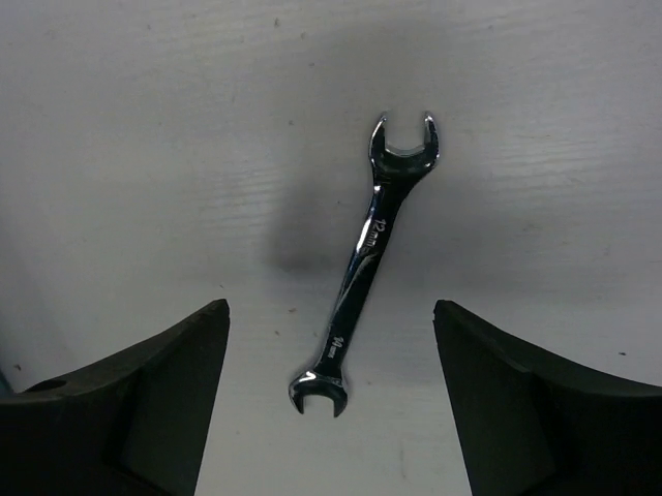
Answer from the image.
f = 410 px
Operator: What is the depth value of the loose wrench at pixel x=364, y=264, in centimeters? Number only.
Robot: 16.4
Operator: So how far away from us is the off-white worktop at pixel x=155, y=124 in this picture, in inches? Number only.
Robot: 6.1
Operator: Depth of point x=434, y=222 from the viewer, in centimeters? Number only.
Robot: 15.5
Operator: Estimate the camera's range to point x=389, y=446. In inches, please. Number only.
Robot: 8.3
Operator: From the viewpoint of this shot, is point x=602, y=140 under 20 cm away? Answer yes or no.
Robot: Yes
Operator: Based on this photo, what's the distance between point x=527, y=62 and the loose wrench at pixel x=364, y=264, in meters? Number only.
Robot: 0.089
